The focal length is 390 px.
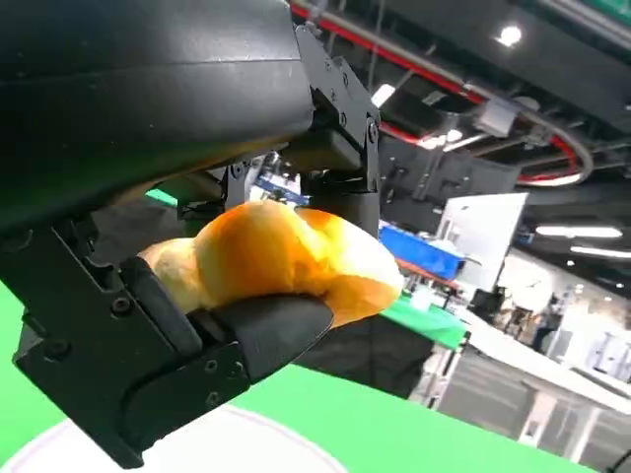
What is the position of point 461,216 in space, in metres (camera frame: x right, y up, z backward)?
(0.574, 0.089, -1.582)

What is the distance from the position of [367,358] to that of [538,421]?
59.1 centimetres

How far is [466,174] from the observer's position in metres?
2.259

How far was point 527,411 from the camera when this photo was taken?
112.4 centimetres

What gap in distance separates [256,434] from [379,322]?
70.7 cm

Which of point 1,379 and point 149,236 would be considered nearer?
point 1,379

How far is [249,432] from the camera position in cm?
27.7

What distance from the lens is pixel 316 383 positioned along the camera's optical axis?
471 millimetres

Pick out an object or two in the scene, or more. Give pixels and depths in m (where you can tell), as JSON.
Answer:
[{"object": "bread", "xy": [277, 260]}, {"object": "plate", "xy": [198, 448], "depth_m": 0.252}]

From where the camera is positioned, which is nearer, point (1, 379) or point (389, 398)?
point (1, 379)

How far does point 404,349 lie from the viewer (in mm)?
968

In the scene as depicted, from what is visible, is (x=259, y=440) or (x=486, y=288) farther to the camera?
(x=486, y=288)

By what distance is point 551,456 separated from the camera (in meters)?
0.535

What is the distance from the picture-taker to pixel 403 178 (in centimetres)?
247.7

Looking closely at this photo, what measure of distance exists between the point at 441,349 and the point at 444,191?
1517 mm

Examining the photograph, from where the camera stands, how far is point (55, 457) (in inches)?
7.51

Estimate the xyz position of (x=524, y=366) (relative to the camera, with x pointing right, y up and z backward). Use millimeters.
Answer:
(595, -377, -1128)

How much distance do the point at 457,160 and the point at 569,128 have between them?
8.868ft
